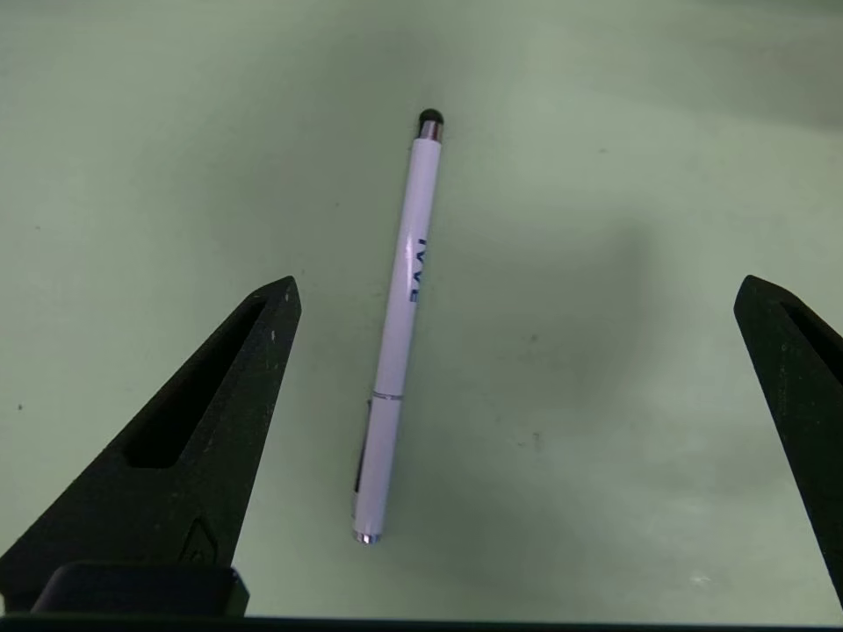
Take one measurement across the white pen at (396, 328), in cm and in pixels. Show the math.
True size ≈ 14.7 cm
Edge pixels: (363, 542), (430, 108)
Apparent size = √((430 − 363)² + (542 − 108)²) = 439 px
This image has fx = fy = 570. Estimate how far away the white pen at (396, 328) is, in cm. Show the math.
Depth = focal length × true size / apparent size = 570 × 14.7 / 439 = 19.1 cm
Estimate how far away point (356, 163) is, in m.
0.200
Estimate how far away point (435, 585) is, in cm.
19.0
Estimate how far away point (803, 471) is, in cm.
9.9
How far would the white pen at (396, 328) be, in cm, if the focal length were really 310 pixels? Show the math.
Depth = focal length × true size / apparent size = 310 × 14.7 / 439 = 10.4 cm
